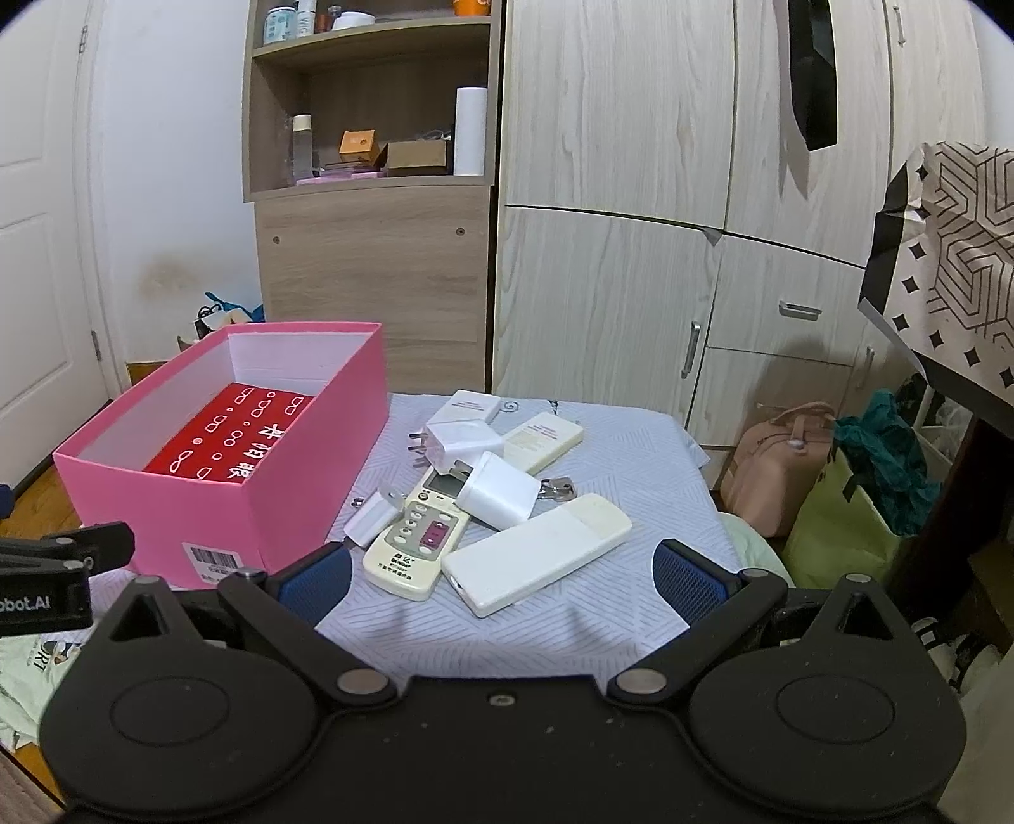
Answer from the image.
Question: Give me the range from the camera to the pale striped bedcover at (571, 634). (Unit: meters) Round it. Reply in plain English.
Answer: The camera is separated from the pale striped bedcover at (571, 634) by 0.29 meters.

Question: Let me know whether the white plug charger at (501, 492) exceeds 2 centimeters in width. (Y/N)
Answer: Y.

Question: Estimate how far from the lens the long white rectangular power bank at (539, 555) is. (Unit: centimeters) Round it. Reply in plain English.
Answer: Looking through the camera, the long white rectangular power bank at (539, 555) is about 32 centimeters away.

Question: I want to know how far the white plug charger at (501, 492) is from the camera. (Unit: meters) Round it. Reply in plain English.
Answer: Relative to the camera, the white plug charger at (501, 492) sits at a depth of 0.36 meters.

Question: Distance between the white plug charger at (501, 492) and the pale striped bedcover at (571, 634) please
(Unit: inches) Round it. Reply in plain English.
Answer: The direct distance between the white plug charger at (501, 492) and the pale striped bedcover at (571, 634) works out to 5 inches.

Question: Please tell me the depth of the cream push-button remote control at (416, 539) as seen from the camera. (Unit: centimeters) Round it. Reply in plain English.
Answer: The cream push-button remote control at (416, 539) has a depth from the camera of 34 centimeters.

